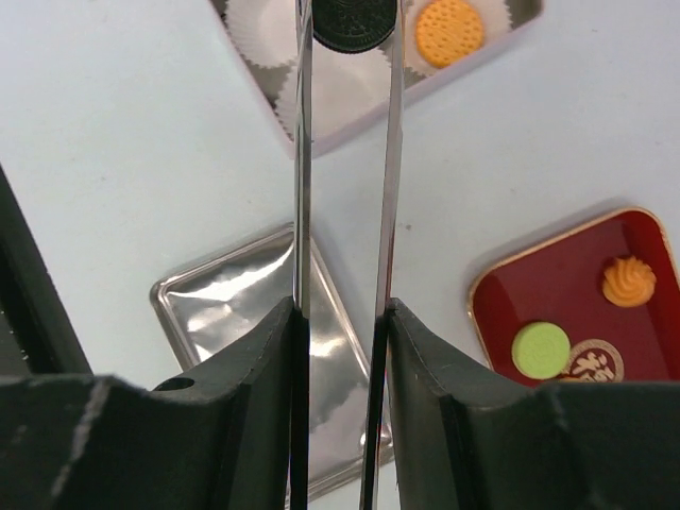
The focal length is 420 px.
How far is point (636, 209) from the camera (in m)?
0.309
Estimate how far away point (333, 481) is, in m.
0.313
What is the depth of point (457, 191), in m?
0.313
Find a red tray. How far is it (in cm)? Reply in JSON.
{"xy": [510, 308], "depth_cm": 32.0}
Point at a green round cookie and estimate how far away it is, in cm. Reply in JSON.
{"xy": [540, 349], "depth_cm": 31.6}
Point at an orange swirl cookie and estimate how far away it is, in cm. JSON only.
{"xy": [629, 282], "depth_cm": 31.8}
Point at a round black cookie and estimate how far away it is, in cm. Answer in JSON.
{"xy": [356, 21], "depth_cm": 18.6}
